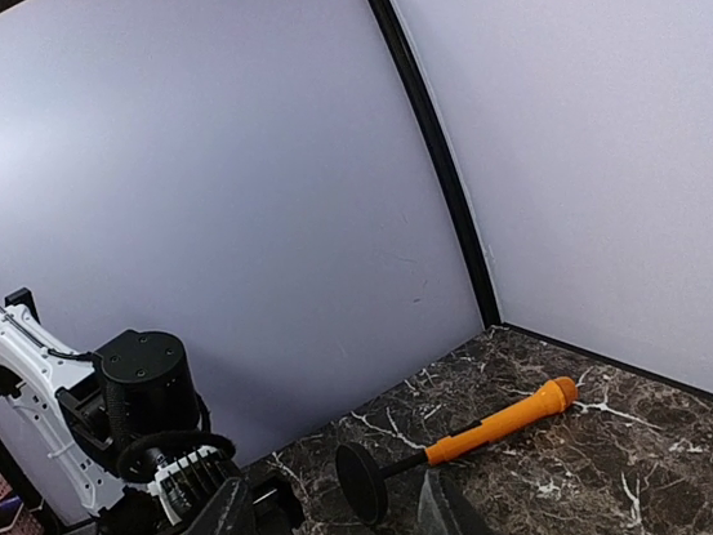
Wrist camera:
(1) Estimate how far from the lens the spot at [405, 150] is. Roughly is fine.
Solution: 0.83m.
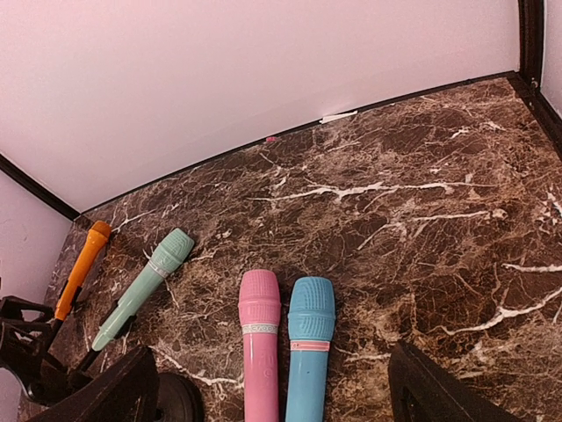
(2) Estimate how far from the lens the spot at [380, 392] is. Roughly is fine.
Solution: 0.22m.
